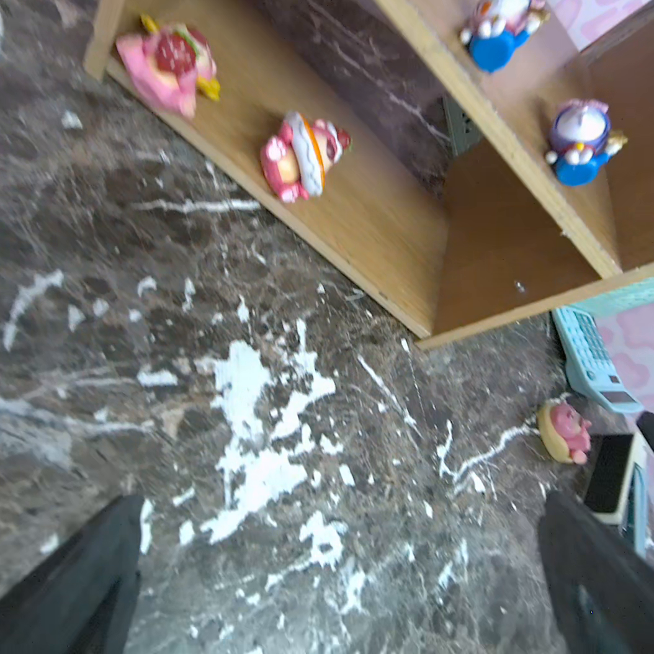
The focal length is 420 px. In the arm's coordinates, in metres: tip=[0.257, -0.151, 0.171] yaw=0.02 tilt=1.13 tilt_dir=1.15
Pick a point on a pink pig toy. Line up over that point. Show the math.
Pink pig toy: pixel (562, 425)
Going straight down, the gripper lands at: (123, 517)
Error right in the image ~ 0.416 m
Error up in the image ~ 0.080 m
Image right, in the arm's axes = (cos(yaw), sin(yaw)) = (cos(0.02), sin(0.02)) = (1.000, 0.020)
Image up, in the arm's axes = (-sin(yaw), cos(yaw)) = (-0.020, 1.000)
Move = error right * image right + error up * image up = 0.416 * (1.000, 0.020) + 0.080 * (-0.020, 1.000) = (0.414, 0.088) m
Target = tip + move = (0.257, -0.151) + (0.414, 0.088) = (0.671, -0.063) m
Distance to move = sqrt(0.414**2 + 0.088**2) = 0.423 m
Already lined up (within 0.02 m)? 0.423 >= 0.02, so no
